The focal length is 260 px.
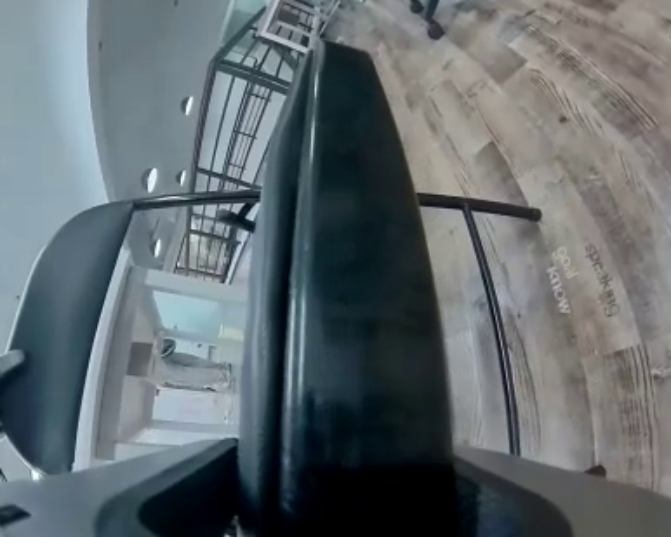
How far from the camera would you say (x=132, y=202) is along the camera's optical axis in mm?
385

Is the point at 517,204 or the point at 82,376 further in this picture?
the point at 517,204

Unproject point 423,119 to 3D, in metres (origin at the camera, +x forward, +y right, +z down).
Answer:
(0.824, 0.292, -0.506)

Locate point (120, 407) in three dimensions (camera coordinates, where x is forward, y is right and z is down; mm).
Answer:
(496, -564, 344)

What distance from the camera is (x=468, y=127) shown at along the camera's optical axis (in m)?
0.638

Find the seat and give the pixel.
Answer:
[336,261]

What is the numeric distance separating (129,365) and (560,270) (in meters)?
1.055

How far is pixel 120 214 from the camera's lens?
35.9 cm

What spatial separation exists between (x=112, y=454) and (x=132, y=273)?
0.496 m

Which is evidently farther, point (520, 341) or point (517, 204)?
point (517, 204)

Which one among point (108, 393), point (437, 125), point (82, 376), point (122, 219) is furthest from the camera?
point (437, 125)

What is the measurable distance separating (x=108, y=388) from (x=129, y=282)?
296 millimetres

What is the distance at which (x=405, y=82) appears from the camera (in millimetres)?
973

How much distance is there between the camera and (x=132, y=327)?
0.592m

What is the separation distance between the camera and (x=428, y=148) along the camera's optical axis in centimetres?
77.0

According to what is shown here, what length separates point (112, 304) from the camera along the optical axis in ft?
1.814

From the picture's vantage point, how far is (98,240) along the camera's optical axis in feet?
1.071

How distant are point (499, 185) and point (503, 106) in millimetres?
218
